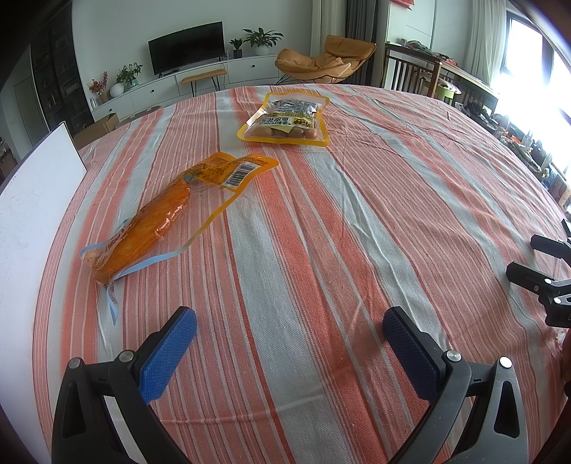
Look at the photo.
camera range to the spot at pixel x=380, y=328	10.9 cm.
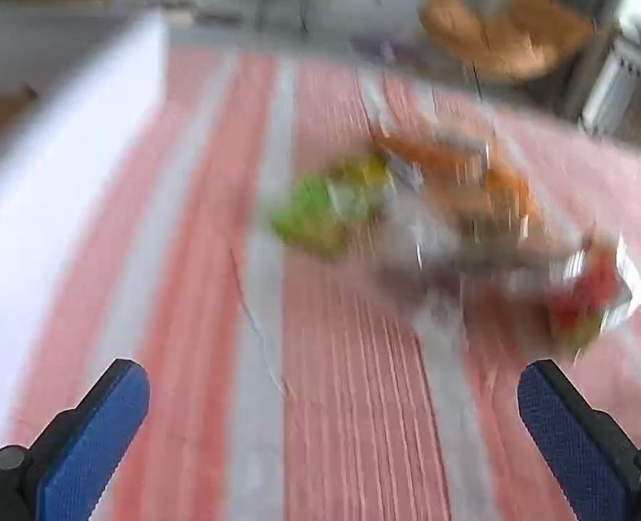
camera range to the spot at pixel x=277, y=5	241.9 cm.
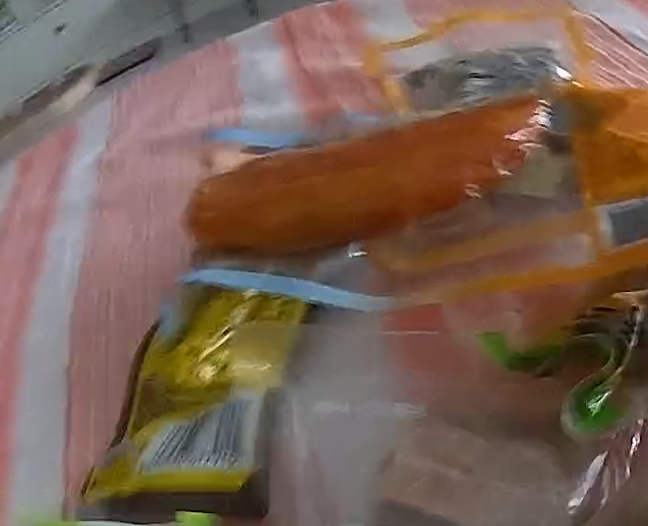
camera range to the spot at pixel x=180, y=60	44.1 cm.
